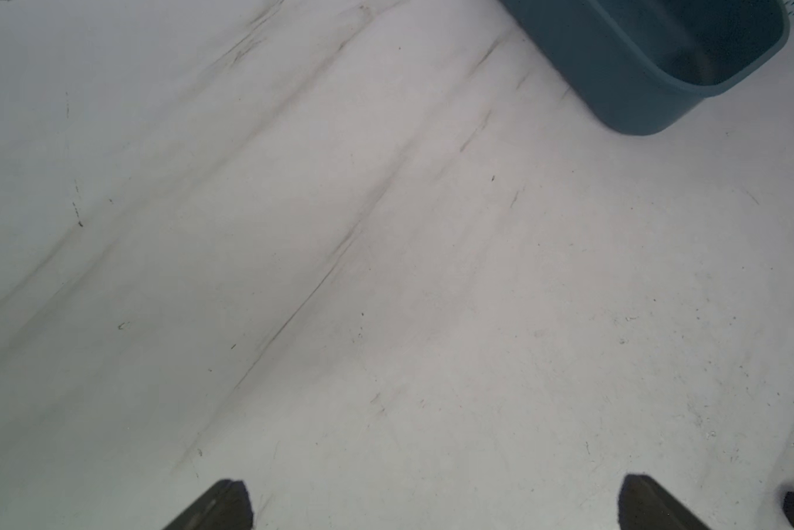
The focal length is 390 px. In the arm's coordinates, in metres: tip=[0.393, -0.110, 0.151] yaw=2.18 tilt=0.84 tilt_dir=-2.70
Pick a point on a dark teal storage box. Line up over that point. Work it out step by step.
Dark teal storage box: pixel (633, 17)
Where the gripper would land: (377, 455)
Offset right in the picture: about 0.222 m
Offset up in the picture: about 0.346 m
Picture right, in the arm's axes = (cos(yaw), sin(yaw)) = (cos(2.18), sin(2.18)) = (-0.572, 0.820)
Picture up, in the arm's axes = (-sin(yaw), cos(yaw)) = (-0.820, -0.572)
Move = offset right * picture right + offset up * picture up = 0.222 * (-0.572, 0.820) + 0.346 * (-0.820, -0.572) = (-0.411, -0.016) m
Target = tip + move = (0.393, -0.110) + (-0.411, -0.016) = (-0.018, -0.126) m
Distance to move = sqrt((-0.411)^2 + (-0.016)^2) = 0.411 m
Lined up already (within 0.02 m)? 0.411 >= 0.02, so no
